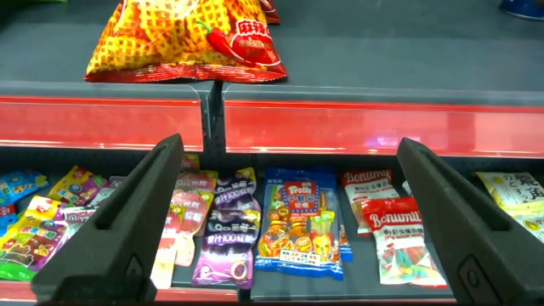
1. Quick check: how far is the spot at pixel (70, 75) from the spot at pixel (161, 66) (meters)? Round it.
0.09 m.
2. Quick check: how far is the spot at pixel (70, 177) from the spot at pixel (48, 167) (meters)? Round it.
0.07 m.
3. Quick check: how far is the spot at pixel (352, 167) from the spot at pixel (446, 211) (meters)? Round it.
0.61 m.
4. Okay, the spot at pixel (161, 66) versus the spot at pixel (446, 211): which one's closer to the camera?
The spot at pixel (446, 211).
